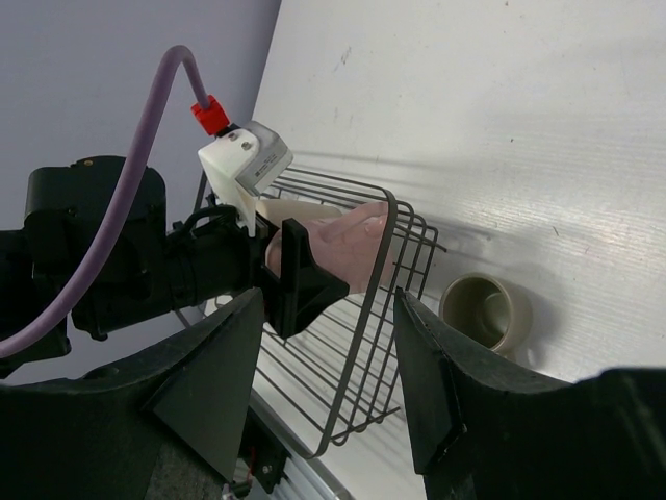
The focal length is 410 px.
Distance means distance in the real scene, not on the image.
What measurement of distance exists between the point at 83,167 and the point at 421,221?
31.1cm

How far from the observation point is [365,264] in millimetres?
390

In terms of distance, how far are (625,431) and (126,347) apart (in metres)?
0.88

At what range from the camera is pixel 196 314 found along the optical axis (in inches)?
33.04

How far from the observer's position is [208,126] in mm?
283

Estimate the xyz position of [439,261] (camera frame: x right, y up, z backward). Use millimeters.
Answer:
(101, -15, -419)

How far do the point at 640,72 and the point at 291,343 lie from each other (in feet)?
1.61

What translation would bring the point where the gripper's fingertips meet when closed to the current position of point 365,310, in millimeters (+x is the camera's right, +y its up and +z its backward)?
(26, -34, -188)

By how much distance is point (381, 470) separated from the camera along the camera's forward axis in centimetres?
43.7

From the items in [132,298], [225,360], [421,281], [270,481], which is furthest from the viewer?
[270,481]

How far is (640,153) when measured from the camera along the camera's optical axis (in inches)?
11.83

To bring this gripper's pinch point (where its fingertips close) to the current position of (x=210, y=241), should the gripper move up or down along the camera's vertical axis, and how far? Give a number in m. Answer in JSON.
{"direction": "up", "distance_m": 0.023}

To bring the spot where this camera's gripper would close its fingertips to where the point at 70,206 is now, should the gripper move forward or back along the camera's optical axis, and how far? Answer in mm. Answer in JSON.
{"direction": "forward", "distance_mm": 56}

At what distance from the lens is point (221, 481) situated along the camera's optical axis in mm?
99

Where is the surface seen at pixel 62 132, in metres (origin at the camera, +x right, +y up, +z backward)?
(-0.439, 0.181, -0.637)

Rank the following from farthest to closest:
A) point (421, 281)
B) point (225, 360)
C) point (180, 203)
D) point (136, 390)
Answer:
point (180, 203), point (421, 281), point (225, 360), point (136, 390)

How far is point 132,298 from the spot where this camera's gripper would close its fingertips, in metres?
0.17

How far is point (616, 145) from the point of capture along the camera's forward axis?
1.028 feet

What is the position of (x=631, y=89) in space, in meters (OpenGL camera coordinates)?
(0.224, 0.122, -0.311)

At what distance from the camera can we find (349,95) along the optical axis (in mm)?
570

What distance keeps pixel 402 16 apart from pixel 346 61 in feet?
0.35

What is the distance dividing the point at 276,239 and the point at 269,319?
6.6cm

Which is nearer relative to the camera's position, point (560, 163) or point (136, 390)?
point (136, 390)

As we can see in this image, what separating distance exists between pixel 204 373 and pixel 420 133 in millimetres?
424

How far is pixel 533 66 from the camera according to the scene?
37.3 cm

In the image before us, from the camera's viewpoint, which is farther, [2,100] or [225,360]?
[2,100]

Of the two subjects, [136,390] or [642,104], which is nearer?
[136,390]
